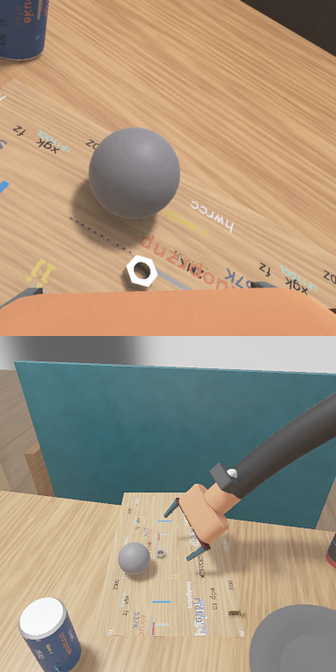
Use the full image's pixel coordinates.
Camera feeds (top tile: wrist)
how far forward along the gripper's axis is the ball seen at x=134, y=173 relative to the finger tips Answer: 0.04 m
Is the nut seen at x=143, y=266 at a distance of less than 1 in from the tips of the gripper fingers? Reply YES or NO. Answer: NO
